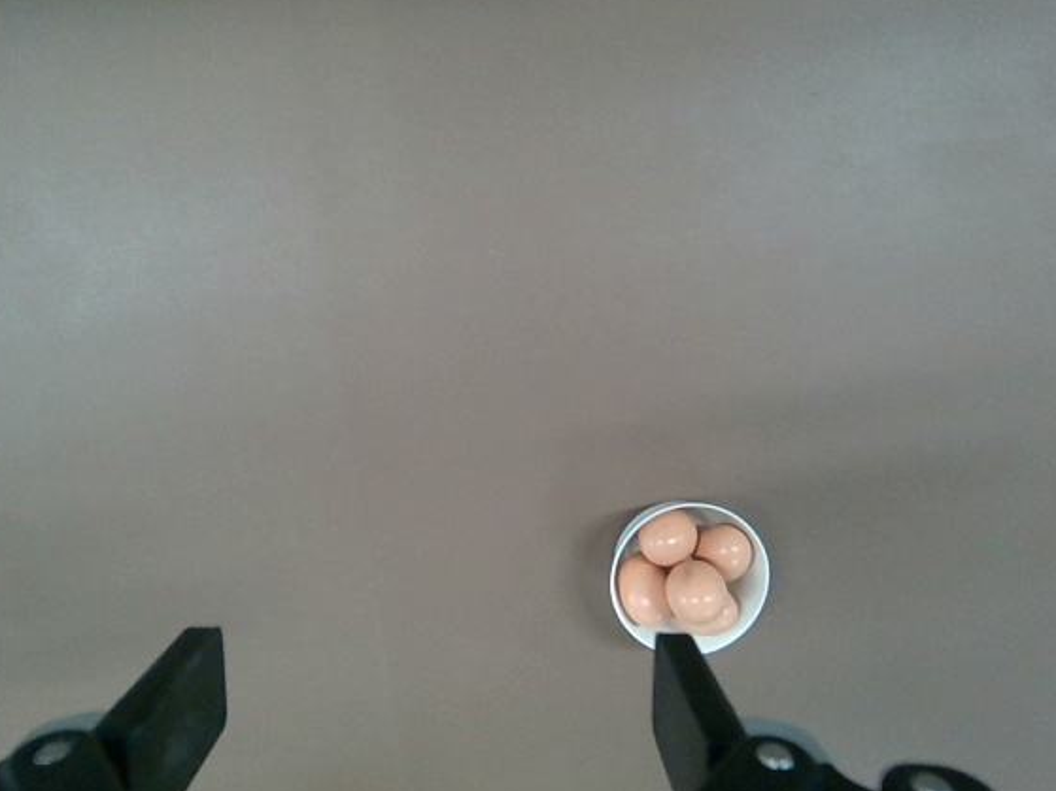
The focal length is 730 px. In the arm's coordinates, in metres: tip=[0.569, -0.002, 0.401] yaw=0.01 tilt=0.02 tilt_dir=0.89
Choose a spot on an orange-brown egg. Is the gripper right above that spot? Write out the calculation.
Orange-brown egg: at (637, 582)
Where the gripper would land: (468, 408)
Gap right in the picture: about 0.122 m
Gap up in the picture: about -0.125 m
Picture right, in the arm's axes = (cos(yaw), sin(yaw)) = (cos(0.01), sin(0.01)) = (1.000, 0.010)
Picture up, in the arm's axes = (-sin(yaw), cos(yaw)) = (-0.010, 1.000)
Move = gap right * picture right + gap up * picture up = 0.122 * (1.000, 0.010) + (-0.125) * (-0.010, 1.000) = (0.123, -0.124) m
Goal = tip + move = (0.569, -0.002) + (0.123, -0.124) = (0.692, -0.126) m
Distance to move = sqrt(0.123^2 + (-0.124)^2) = 0.175 m
Lined up (within 0.02 m)? 0.175 >= 0.02, so no
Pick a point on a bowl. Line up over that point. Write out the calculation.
Bowl: at (750, 588)
Where the gripper would land: (468, 408)
Gap right in the picture: about 0.206 m
Gap up in the picture: about -0.131 m
Picture right, in the arm's axes = (cos(yaw), sin(yaw)) = (cos(0.01), sin(0.01)) = (1.000, 0.010)
Picture up, in the arm's axes = (-sin(yaw), cos(yaw)) = (-0.010, 1.000)
Move = gap right * picture right + gap up * picture up = 0.206 * (1.000, 0.010) + (-0.131) * (-0.010, 1.000) = (0.207, -0.129) m
Goal = tip + move = (0.569, -0.002) + (0.207, -0.129) = (0.776, -0.131) m
Distance to move = sqrt(0.207^2 + (-0.129)^2) = 0.244 m
Lined up before the move (within 0.02 m)? 0.244 >= 0.02, so no
